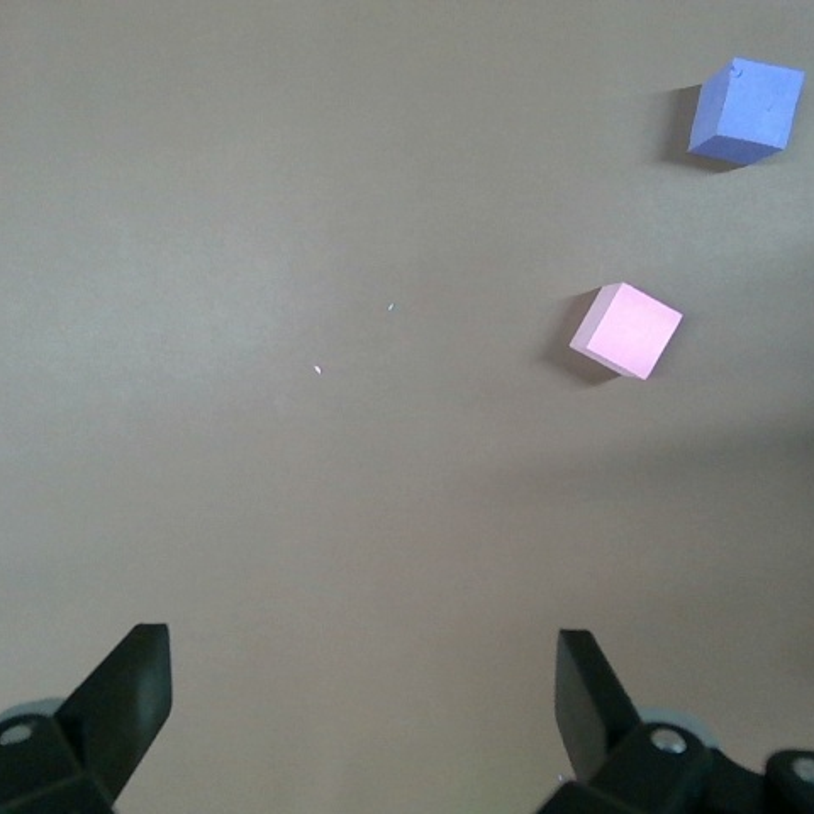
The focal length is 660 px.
For the loose purple block, is its width over 20 centimeters?

No.

Guess how far the loose purple block is from the lens. Give it in centimeters. Just the number.

53

